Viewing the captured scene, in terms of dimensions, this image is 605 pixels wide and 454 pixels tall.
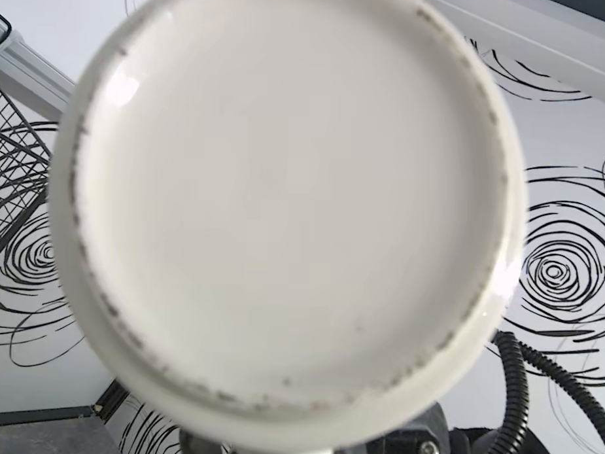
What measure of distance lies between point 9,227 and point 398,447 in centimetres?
51.9

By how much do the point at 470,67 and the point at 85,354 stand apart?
0.798 metres

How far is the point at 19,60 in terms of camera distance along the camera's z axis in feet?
1.217

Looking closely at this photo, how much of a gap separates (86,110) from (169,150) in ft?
0.038

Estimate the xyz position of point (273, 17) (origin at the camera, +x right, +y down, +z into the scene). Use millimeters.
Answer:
(-4, -27, 60)

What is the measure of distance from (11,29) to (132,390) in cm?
40.5

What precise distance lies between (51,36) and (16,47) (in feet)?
0.184

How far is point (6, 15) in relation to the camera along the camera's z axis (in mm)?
372

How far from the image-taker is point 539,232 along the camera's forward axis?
69.8 centimetres

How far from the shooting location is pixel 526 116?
754 millimetres

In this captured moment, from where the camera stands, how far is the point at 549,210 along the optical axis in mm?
702

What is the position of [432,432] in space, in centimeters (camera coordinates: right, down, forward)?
(4.8, 7.1, 16.5)

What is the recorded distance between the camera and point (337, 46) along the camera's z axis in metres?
0.060

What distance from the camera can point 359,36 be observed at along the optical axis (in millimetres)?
60

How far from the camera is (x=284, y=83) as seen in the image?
0.196 feet

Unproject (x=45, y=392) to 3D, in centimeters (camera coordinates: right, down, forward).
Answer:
(-41.8, 25.1, 69.4)

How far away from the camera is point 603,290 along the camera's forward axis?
25.61 inches

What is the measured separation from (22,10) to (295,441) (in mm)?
458
